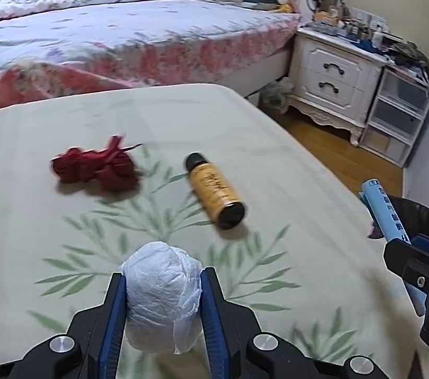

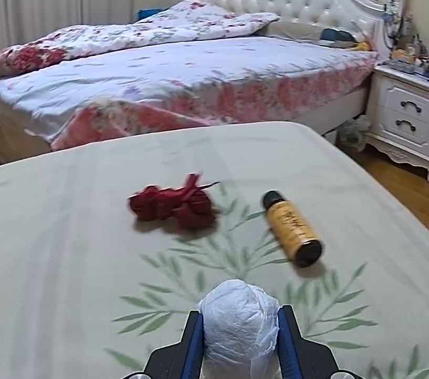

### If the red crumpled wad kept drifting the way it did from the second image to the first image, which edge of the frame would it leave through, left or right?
Left.

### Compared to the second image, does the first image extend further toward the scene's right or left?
Right.

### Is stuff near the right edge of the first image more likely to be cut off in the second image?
Yes.

